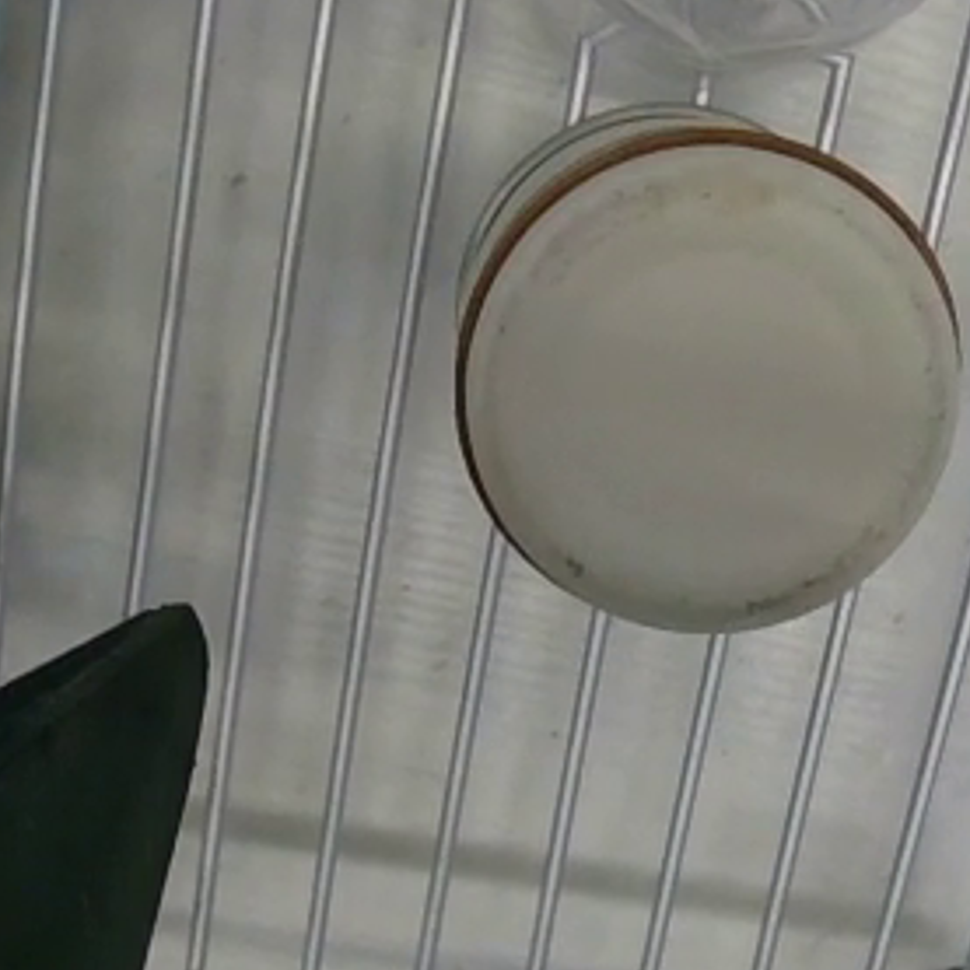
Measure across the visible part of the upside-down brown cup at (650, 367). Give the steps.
Physical size ~ 6.6 cm
Edges: (455, 355), (958, 388)
Size in pixels = sqrt((958 - 455)**2 + (388 - 355)**2) = 504 px
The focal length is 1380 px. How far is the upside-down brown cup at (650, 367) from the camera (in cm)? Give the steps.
Depth = focal length * physical size / size in pixels = 1380 * 6.6 / 504 = 18.1 cm
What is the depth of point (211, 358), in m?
0.30
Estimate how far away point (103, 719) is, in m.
0.12
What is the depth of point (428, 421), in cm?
30.9
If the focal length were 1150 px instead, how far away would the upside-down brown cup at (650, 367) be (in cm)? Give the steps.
Depth = focal length * physical size / size in pixels = 1150 * 6.6 / 504 = 15.1 cm
